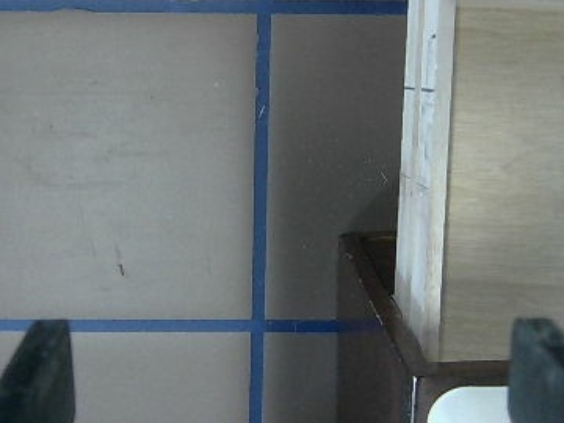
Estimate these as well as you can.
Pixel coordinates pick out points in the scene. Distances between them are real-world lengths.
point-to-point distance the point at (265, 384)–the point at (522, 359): 44.4cm
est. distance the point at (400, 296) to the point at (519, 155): 10.4cm
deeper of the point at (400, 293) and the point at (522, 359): The point at (400, 293)
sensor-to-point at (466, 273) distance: 42.0cm
